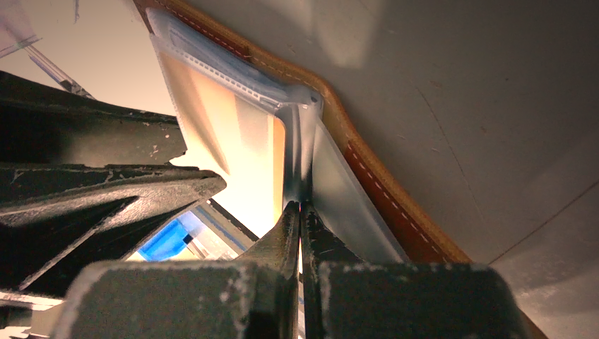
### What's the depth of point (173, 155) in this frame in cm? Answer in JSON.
{"value_cm": 14.9}

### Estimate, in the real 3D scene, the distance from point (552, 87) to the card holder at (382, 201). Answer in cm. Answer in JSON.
{"value_cm": 5.2}

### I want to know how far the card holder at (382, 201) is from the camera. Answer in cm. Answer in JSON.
{"value_cm": 9.4}

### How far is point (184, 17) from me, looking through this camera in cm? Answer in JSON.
{"value_cm": 10.3}

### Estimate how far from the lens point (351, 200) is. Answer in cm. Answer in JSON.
{"value_cm": 10.2}

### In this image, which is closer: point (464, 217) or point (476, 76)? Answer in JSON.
{"value": "point (476, 76)"}

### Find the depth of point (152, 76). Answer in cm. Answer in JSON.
{"value_cm": 18.1}

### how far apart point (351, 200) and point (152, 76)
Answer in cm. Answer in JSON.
{"value_cm": 14.8}

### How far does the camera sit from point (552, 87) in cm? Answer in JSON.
{"value_cm": 5.0}

